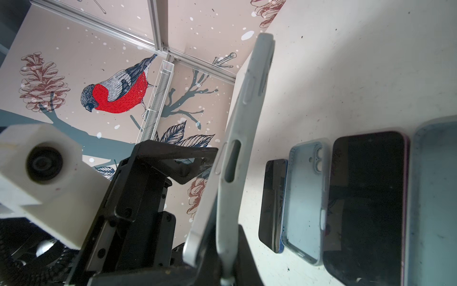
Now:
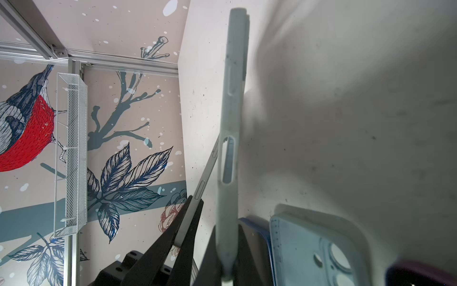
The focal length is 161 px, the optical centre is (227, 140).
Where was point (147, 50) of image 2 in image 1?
[219, 59]
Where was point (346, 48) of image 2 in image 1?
[340, 70]
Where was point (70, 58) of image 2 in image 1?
[168, 53]
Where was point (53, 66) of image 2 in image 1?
[156, 55]
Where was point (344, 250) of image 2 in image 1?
[322, 148]
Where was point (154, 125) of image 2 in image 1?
[206, 114]
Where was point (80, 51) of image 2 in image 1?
[176, 50]
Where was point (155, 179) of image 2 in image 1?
hidden
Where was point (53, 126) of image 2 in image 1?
[144, 93]
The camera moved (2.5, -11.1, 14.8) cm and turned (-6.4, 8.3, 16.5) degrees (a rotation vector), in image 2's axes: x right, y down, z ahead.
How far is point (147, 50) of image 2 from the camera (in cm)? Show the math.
Match in image 1: (219, 59)
Lens distortion: small, but non-square pixels can throw off triangulation
Depth by eye ≈ 60.6 cm
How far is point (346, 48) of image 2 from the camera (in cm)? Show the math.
Match in image 1: (340, 70)
Lens distortion: small, but non-square pixels can throw off triangulation
Depth by eye ≈ 9.1 cm
